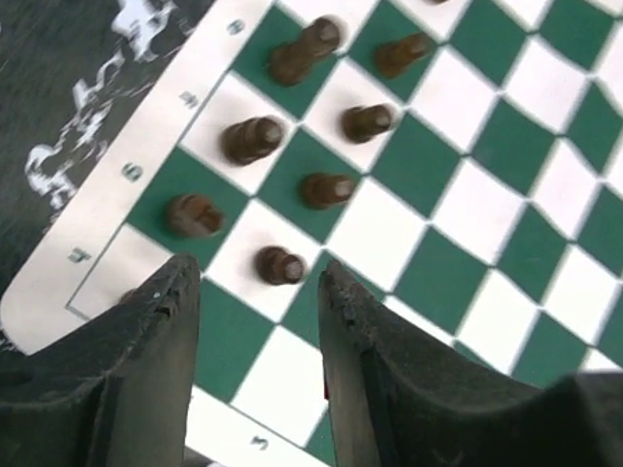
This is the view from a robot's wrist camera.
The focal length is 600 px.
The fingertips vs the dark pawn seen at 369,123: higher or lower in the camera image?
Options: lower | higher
lower
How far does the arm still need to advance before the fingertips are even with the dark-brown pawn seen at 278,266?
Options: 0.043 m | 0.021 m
0.043 m
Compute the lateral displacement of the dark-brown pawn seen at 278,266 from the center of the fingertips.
Right: 0.007 m.
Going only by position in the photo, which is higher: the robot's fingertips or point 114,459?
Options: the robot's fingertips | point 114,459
the robot's fingertips
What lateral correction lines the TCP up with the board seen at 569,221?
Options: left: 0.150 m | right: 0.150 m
right: 0.150 m
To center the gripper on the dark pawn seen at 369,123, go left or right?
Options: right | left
right
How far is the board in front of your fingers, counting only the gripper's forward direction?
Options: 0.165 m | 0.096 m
0.096 m
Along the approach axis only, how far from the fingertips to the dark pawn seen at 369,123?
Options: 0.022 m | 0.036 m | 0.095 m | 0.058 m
0.095 m
